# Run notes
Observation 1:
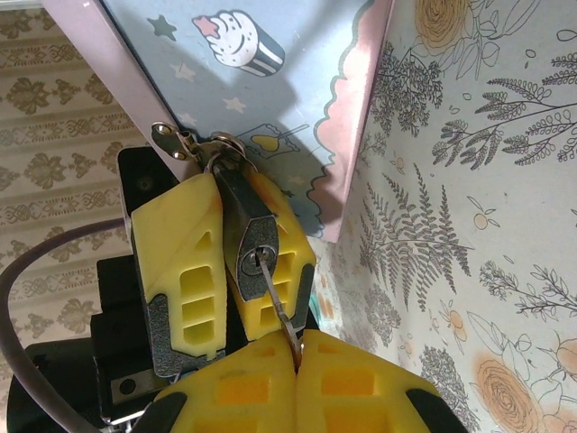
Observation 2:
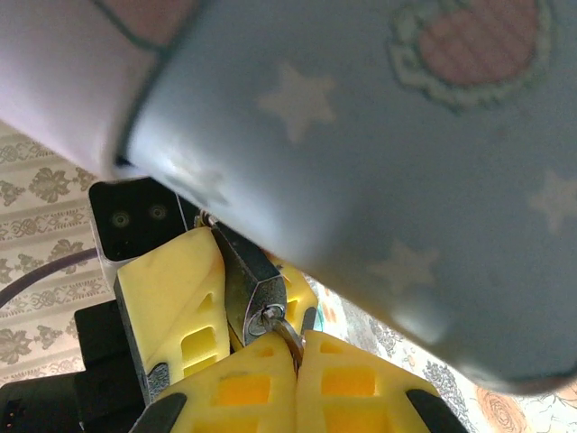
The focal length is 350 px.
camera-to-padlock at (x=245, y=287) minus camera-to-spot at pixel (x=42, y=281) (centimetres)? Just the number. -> -57.9
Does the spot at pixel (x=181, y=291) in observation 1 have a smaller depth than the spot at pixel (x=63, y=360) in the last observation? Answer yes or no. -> Yes.
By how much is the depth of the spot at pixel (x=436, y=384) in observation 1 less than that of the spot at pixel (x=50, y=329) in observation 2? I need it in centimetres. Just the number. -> 43.5
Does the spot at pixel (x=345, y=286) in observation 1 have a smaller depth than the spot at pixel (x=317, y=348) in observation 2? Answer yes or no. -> No.
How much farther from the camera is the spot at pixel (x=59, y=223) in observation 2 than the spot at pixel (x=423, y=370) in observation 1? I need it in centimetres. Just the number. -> 42.0
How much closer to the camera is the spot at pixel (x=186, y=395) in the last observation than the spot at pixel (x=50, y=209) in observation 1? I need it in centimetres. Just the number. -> 59.9
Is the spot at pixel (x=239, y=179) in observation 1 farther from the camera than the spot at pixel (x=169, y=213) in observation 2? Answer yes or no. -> No.
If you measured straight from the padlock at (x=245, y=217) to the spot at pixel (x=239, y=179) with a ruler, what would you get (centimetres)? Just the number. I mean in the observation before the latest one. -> 1.6
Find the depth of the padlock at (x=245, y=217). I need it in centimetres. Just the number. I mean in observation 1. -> 9.5
